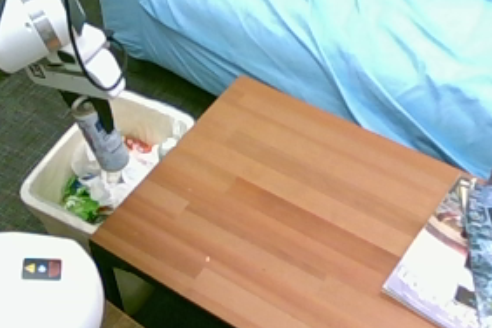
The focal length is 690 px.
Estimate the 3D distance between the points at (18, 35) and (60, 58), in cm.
13.4
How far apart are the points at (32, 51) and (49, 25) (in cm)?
4.3
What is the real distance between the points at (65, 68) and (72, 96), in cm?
8.3
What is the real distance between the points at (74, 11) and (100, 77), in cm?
14.2
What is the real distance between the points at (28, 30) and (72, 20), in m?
0.060
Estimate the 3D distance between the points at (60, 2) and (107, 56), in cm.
15.1
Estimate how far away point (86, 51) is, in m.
1.033
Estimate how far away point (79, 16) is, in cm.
94.8
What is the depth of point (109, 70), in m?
1.063
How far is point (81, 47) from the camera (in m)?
1.032
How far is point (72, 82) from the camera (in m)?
1.115
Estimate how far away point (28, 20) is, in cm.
91.9
